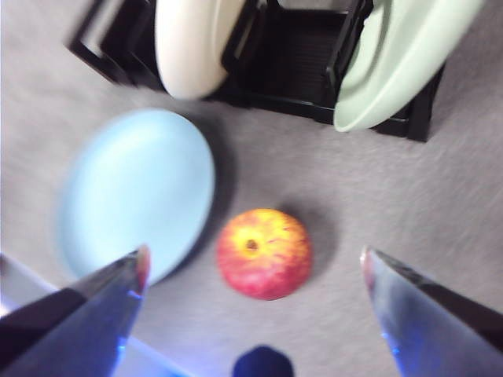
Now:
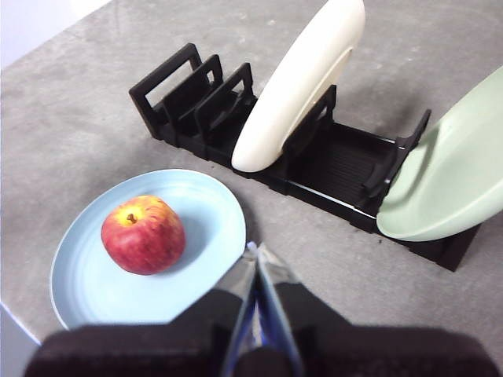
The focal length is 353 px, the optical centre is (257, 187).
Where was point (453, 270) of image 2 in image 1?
[425, 141]
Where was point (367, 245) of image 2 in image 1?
[335, 138]
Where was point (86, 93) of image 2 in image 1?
[42, 55]
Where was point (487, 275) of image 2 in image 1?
[462, 137]
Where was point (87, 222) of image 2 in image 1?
[74, 186]
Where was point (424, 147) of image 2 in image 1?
[381, 8]
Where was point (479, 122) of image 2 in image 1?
out of view
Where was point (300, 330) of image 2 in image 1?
on the gripper
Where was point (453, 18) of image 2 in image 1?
out of view
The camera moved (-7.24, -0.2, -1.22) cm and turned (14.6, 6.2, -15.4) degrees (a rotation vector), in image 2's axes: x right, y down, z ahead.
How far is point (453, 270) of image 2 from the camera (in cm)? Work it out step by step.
Match in image 1: (425, 141)
Lens distortion: small
With the camera's turn undone = (425, 141) rotated by (-14.6, -6.2, 15.4) degrees = (377, 271)
Disparity in x = 377 - 453 = -76 px
Pixels from centre = 377 - 257 = 120 px
Depth = (focal length × move right - pixels from centre × move ahead) / disparity = (353 × (-7.24) - 120 × (-1.22)) / (-76) = (-2555.72 - (-146.4)) / (-76) = -2409.32 / (-76) = 31.7 cm
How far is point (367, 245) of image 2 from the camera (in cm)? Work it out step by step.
Match in image 1: (335, 138)
Lens distortion: small
With the camera's turn undone = (335, 138) rotated by (-14.6, -6.2, 15.4) degrees = (294, 245)
Disparity in x = 294 - 367 = -73 px
Pixels from centre = 294 - 257 = 37 px
Depth = (focal length × move right - pixels from centre × move ahead) / disparity = (353 × (-7.24) - 37 × (-1.22)) / (-73) = (-2555.72 - (-45.14)) / (-73) = -2510.58 / (-73) = 34.4 cm
